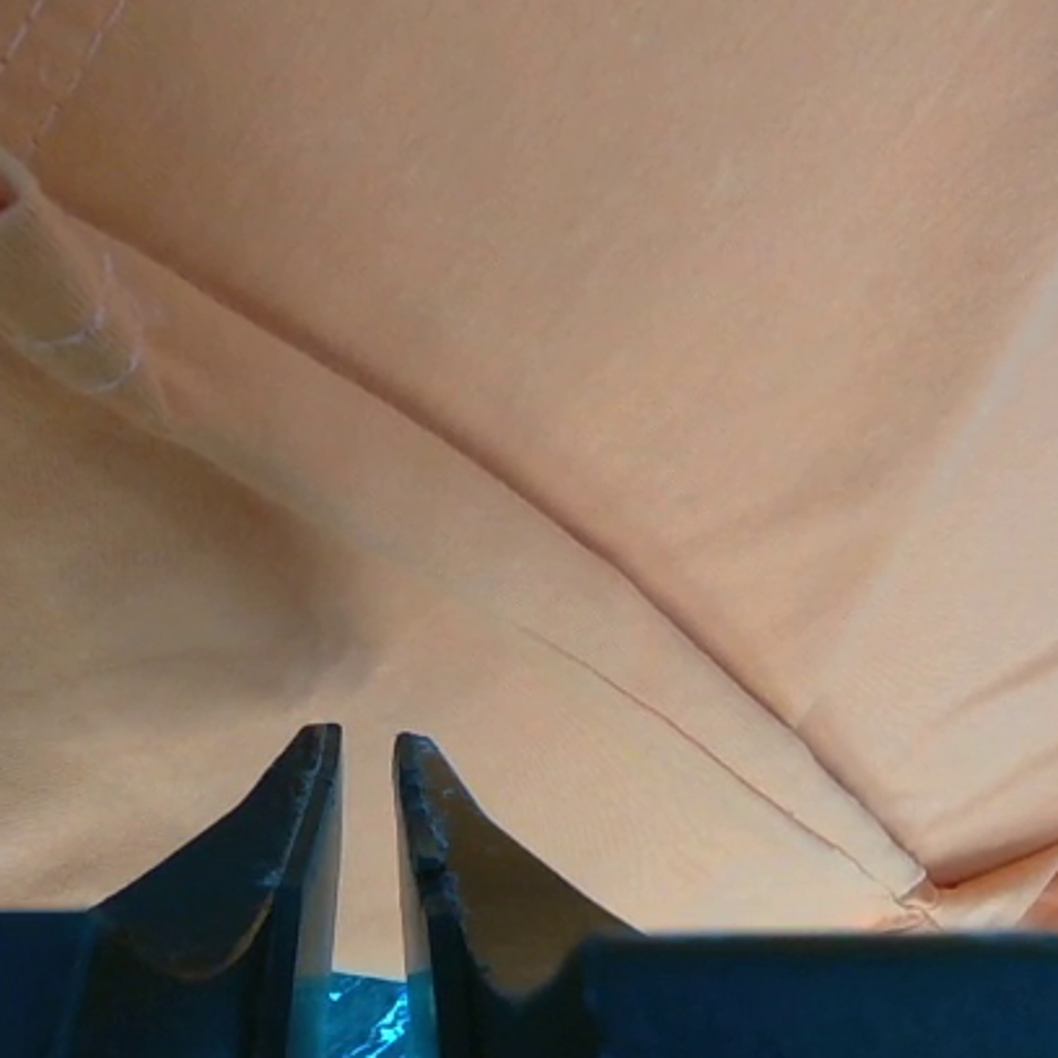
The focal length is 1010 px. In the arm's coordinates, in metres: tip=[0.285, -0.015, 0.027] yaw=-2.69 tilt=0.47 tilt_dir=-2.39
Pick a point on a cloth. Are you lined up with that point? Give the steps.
Cloth: pixel (649, 398)
Spot straight below the gripper: (324, 683)
Offset right in the image ≈ 0.053 m
Offset up in the image ≈ 0.039 m
Image right, in the arm's axes = (cos(yaw), sin(yaw)) = (cos(-2.69), sin(-2.69)) = (-0.900, -0.436)
Image up, in the arm's axes = (-sin(yaw), cos(yaw)) = (0.436, -0.900)
Move = offset right * image right + offset up * image up = 0.053 * (-0.900, -0.436) + 0.039 * (0.436, -0.900) = (-0.031, -0.058) m
Target = tip + move = (0.285, -0.015) + (-0.031, -0.058) = (0.254, -0.073) m
Length of the move = sqrt((-0.031)^2 + (-0.058)^2) = 0.066 m
Lined up (within 0.02 m)? 0.066 >= 0.02, so no
